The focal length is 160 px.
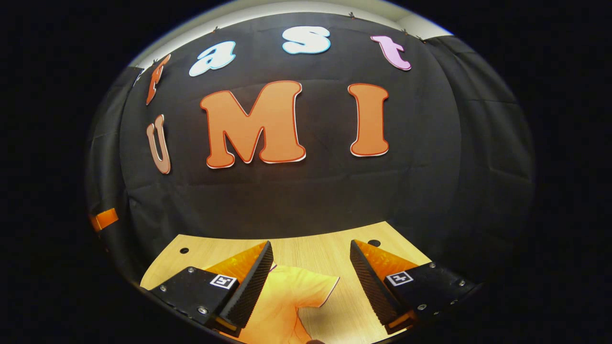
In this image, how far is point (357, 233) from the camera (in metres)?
0.602

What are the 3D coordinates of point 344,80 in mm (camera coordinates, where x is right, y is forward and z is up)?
(129, 416, 373)

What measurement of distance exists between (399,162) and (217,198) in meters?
0.745

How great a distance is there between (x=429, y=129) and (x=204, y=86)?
932 millimetres

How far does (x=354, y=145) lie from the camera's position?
49.6 cm

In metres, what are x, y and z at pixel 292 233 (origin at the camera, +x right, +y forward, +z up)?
(-0.062, 0.618, -0.280)

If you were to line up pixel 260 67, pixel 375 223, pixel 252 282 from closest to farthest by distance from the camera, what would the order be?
pixel 252 282 → pixel 260 67 → pixel 375 223

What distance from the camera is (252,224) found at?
584 millimetres

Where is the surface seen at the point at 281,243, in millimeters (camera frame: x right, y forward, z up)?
(-107, 586, -326)

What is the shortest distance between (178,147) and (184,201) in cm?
27.1

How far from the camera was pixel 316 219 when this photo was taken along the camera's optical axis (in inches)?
23.57

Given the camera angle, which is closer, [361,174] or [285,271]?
[285,271]

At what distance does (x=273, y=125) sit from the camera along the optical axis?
45.2cm

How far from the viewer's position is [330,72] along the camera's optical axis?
404mm

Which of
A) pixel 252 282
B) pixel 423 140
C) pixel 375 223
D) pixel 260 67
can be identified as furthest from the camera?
pixel 375 223

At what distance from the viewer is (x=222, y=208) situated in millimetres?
544

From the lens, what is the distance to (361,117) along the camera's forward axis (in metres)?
0.462

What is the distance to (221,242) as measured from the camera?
57.1 cm

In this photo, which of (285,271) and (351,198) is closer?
(285,271)

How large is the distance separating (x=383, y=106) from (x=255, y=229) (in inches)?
29.51

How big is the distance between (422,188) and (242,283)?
2.632ft

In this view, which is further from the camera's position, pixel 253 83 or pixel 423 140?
pixel 423 140

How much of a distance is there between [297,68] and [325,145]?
0.323 meters
